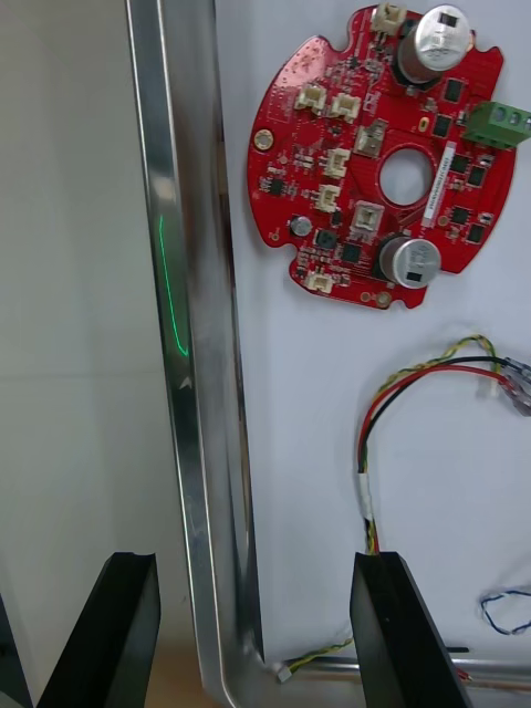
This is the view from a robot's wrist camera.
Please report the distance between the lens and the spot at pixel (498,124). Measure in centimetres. 13.4 centimetres
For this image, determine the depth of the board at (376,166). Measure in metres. 0.146 metres
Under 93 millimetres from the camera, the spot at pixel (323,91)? no
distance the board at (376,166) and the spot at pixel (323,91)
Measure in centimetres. 2.9 centimetres
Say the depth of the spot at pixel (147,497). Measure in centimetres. 20.3 centimetres
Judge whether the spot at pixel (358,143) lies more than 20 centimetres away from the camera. no
